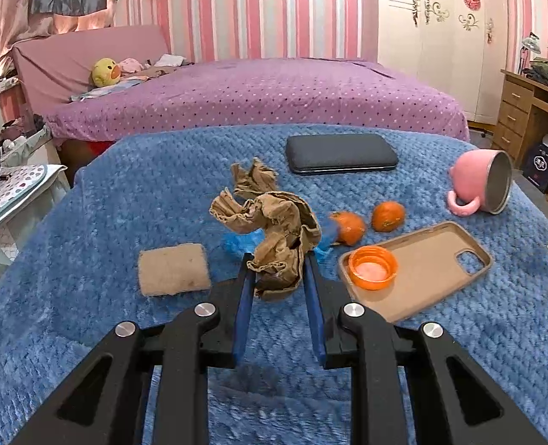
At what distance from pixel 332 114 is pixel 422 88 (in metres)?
0.506

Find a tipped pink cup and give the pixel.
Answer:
(479,185)

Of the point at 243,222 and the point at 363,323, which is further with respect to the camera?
the point at 243,222

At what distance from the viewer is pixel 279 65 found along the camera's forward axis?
1.523m

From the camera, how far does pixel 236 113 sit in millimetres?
920

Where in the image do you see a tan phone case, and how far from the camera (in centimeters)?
[438,265], 20.3 centimeters

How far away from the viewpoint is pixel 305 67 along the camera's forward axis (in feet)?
4.667

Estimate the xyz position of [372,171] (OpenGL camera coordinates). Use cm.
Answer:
(13.4, 6.7, -33.4)

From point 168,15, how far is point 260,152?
119.55 inches

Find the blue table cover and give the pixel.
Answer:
[65, 323]

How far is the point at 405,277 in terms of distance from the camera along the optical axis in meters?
0.199

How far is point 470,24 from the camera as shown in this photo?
140.7 centimetres

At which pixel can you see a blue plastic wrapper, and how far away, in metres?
[239,243], 0.209 metres

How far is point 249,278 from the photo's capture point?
100 mm

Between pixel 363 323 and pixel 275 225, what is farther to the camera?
pixel 275 225

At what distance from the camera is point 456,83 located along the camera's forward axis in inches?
71.97

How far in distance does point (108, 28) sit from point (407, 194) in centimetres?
246.1

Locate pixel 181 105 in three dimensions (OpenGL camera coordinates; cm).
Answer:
(-36.6, 45.2, -91.3)

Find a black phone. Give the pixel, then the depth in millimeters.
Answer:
(342,154), 344 millimeters

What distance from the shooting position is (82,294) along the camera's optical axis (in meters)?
0.187

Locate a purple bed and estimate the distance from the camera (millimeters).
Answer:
(256, 96), 899 millimeters

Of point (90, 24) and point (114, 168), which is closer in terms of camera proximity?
point (114, 168)

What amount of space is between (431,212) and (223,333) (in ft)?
0.908
